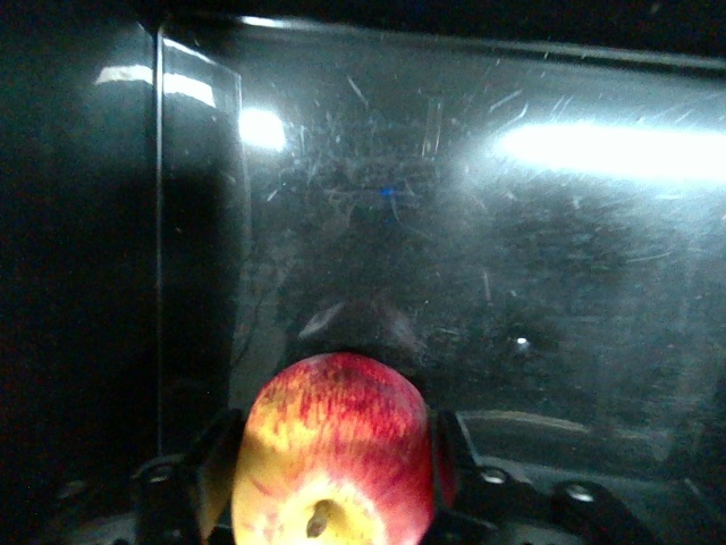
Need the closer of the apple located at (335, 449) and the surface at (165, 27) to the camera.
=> apple located at (335, 449)
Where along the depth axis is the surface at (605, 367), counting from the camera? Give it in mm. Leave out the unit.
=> 170
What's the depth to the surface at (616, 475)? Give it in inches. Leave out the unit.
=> 7.0
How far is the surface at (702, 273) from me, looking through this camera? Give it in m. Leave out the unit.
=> 0.159
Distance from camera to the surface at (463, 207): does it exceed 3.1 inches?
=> Yep
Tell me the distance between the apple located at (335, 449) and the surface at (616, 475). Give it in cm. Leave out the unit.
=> 13.0
